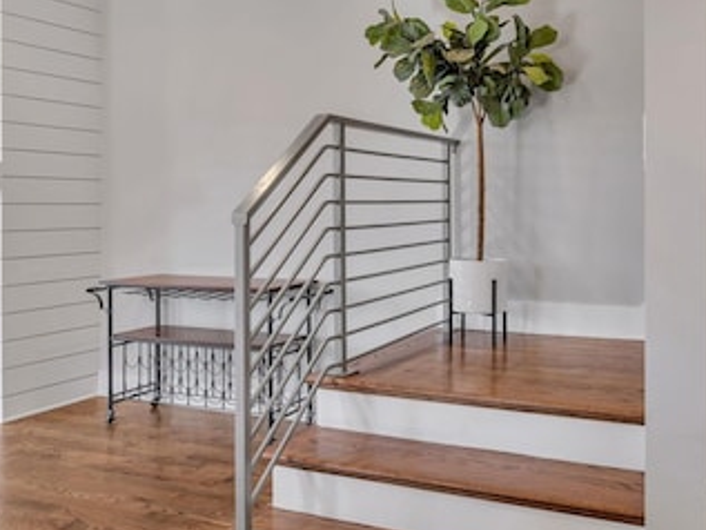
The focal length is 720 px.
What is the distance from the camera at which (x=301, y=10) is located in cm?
377

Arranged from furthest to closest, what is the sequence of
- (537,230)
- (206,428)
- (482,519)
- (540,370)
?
(206,428)
(537,230)
(540,370)
(482,519)

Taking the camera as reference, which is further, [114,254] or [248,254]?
[114,254]

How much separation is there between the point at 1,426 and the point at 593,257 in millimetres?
3150

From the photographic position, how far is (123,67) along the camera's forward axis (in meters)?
4.38

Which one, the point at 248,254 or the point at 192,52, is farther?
the point at 192,52

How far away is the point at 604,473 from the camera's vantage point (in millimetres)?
2122

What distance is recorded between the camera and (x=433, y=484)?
2.13 meters

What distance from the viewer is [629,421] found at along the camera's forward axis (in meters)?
2.10

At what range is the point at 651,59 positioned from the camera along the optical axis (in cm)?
154

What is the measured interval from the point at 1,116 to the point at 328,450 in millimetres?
2759

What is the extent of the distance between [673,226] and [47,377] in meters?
3.73

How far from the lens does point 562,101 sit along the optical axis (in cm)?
314

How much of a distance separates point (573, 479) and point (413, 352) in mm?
1025

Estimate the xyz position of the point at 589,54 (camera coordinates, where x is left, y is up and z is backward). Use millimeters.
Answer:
(-1055, 938, -3061)

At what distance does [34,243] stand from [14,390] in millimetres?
789

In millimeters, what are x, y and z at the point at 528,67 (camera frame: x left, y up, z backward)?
(-746, 833, -2929)

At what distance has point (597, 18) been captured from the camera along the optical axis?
9.92 feet

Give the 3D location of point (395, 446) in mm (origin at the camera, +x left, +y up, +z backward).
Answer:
(-148, -586, -2415)

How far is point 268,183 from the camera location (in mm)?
2181

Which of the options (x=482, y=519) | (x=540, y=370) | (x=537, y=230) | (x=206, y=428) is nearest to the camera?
(x=482, y=519)

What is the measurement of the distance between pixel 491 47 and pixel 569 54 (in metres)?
0.36

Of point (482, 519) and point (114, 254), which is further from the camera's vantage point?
point (114, 254)
